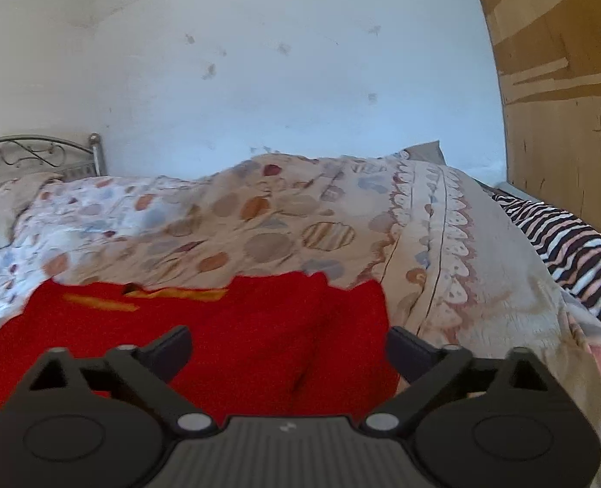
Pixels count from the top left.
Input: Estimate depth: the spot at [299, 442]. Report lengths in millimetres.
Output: 49 mm.
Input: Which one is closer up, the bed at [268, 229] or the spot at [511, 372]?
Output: The spot at [511, 372].
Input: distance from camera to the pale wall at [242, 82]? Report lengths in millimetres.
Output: 1422 mm.
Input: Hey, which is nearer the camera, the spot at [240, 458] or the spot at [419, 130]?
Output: The spot at [240, 458].
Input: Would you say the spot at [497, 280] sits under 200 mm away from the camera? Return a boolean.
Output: False
